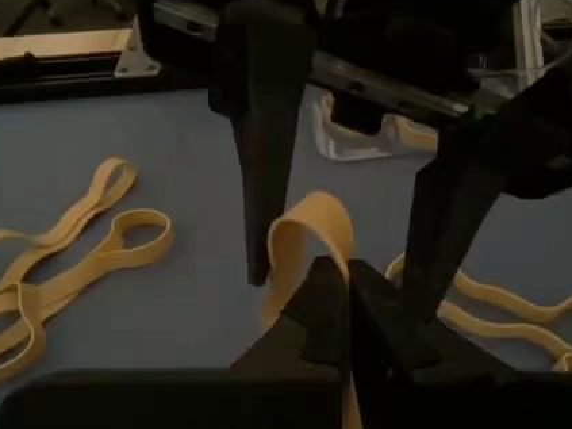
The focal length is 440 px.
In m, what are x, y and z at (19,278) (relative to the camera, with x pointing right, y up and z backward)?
(-0.190, -0.045, -0.322)

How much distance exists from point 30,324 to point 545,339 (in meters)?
0.322

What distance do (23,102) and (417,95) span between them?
1.596 ft

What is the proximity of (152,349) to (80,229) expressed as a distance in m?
0.128

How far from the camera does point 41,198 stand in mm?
389

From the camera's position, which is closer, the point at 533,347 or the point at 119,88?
the point at 533,347

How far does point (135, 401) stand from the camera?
3.6cm

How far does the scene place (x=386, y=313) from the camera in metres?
0.076

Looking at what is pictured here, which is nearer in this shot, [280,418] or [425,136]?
[280,418]

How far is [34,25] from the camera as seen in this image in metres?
2.619

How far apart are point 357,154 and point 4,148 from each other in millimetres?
347

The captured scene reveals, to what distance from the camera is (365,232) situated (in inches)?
13.57

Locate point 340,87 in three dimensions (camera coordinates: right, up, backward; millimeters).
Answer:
(21, 48, -163)

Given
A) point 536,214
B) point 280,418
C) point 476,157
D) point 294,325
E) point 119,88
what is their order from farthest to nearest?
point 119,88 → point 536,214 → point 476,157 → point 294,325 → point 280,418

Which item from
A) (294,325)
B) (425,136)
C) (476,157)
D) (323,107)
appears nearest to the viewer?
(294,325)

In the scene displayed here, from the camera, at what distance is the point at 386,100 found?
165 millimetres

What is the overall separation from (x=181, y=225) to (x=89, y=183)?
10.7 centimetres

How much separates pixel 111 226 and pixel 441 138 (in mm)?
260

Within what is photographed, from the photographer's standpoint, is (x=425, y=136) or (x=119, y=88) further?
(x=119, y=88)

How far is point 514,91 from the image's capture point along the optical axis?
0.468 m

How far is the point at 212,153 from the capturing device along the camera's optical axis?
423mm

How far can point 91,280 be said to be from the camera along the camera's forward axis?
32.2 cm

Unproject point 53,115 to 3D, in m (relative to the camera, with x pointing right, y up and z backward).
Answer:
(-0.249, 0.106, -0.479)
